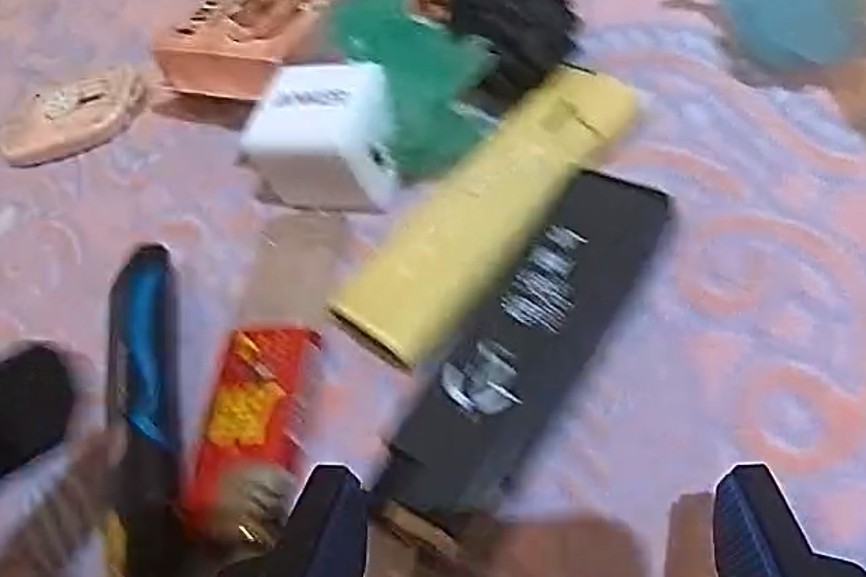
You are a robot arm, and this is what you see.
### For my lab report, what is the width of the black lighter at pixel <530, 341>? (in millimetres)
Around 24 mm.

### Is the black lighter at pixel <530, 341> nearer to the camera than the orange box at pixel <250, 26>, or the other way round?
The black lighter.

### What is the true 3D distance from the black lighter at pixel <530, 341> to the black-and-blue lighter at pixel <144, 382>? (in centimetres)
Around 8.0 cm.

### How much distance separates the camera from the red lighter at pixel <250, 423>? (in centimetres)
Around 15.2 cm.

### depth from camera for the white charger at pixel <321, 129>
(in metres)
Around 0.175 m.

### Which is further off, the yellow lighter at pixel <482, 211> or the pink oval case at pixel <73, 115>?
The pink oval case.

